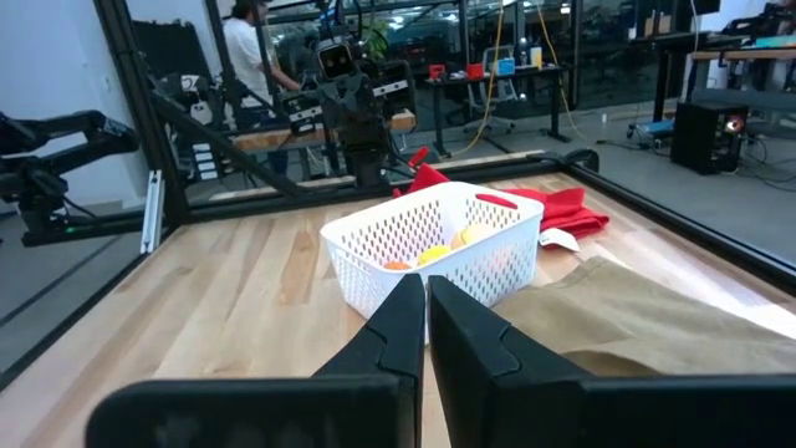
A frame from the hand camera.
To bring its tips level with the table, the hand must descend 0.186 metres.
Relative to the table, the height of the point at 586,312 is 0.033 metres.
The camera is 0.247 metres above the table.
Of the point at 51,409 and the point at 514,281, the point at 51,409 is lower.
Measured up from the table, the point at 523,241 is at 0.064 metres.
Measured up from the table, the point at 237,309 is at 0.000 metres.
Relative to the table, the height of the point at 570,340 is 0.025 metres.
